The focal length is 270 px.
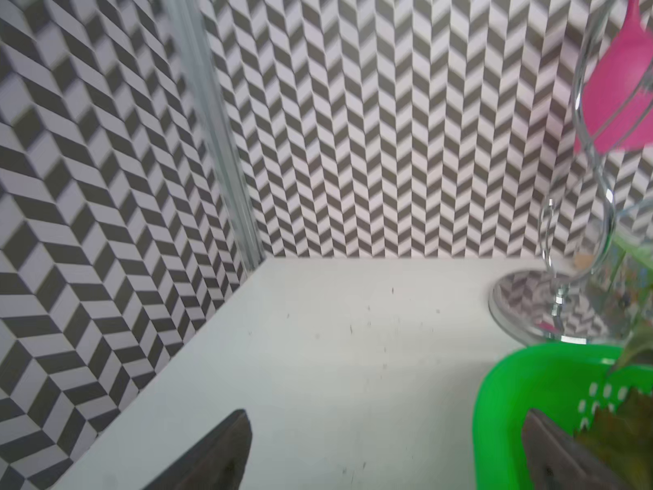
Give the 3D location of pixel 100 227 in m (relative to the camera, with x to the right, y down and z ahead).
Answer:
(-0.241, -0.016, 0.342)

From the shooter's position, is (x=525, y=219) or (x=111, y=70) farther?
(x=525, y=219)

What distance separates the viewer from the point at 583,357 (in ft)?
0.518

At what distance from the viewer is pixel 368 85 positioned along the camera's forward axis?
1.376ft

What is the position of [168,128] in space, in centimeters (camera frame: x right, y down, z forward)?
(-21.5, -15.2, 43.2)

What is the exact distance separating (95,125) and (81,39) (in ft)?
0.253

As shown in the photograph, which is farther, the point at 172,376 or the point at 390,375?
the point at 172,376

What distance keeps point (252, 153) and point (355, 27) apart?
247 millimetres

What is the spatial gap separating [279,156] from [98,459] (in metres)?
0.414

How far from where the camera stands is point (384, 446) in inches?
8.43

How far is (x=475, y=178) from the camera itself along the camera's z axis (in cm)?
43.1

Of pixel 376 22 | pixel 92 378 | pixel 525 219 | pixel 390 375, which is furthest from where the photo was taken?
pixel 525 219

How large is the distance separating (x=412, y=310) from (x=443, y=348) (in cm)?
7.4

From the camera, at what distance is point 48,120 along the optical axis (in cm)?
30.5

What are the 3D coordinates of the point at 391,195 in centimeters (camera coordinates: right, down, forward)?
(12.0, -8.1, 47.8)

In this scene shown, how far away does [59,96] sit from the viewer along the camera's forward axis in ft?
1.029

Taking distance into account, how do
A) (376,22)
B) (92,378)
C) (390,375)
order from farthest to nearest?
(376,22), (92,378), (390,375)

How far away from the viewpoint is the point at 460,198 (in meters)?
0.448

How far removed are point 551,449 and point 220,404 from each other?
29.2 cm

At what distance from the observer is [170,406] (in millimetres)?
296

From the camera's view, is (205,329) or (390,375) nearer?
(390,375)

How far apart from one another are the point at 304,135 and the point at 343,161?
0.075m

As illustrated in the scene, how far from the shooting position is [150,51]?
1.335 feet
